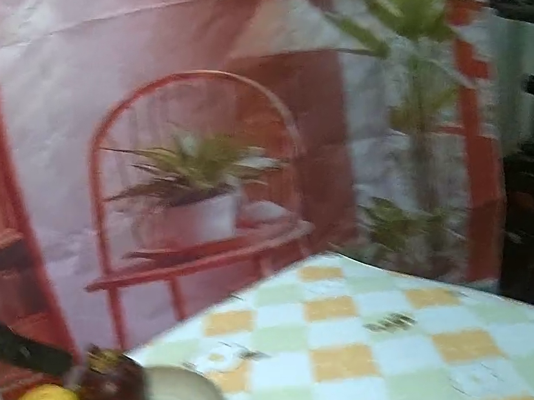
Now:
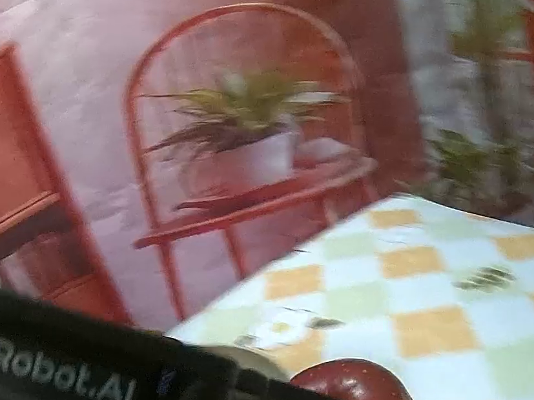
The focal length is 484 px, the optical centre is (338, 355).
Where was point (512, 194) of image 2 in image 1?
[438, 259]
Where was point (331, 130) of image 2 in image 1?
[273, 193]
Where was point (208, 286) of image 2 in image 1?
[151, 332]
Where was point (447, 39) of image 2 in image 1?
[385, 113]
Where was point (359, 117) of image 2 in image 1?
[299, 183]
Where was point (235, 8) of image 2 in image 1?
[196, 74]
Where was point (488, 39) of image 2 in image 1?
[423, 113]
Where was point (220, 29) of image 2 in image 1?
[181, 93]
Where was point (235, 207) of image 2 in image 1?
[180, 260]
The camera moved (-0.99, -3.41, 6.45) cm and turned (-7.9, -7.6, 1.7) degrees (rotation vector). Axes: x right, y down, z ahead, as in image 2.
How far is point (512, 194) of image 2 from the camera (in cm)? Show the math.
Match in image 1: (438, 259)
Lens distortion: too large to triangulate
Estimated depth ≈ 94.8 cm
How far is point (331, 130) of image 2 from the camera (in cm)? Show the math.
Match in image 1: (273, 193)
Lens distortion: too large to triangulate
Estimated depth ≈ 78.0 cm
